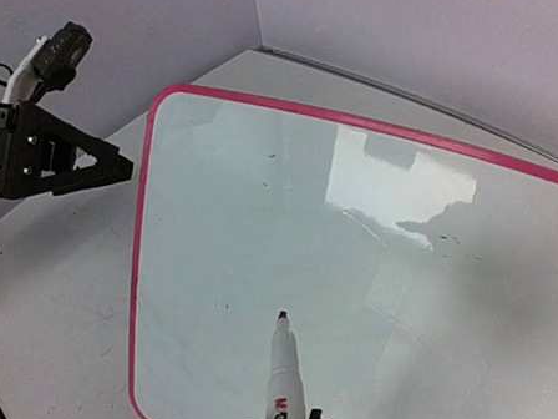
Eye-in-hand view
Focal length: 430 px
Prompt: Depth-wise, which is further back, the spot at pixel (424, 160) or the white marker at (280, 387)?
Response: the spot at pixel (424, 160)

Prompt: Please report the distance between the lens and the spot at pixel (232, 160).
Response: 10.0 in

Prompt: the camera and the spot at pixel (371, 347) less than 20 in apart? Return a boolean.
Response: true

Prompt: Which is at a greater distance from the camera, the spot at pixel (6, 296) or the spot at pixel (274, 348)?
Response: the spot at pixel (6, 296)

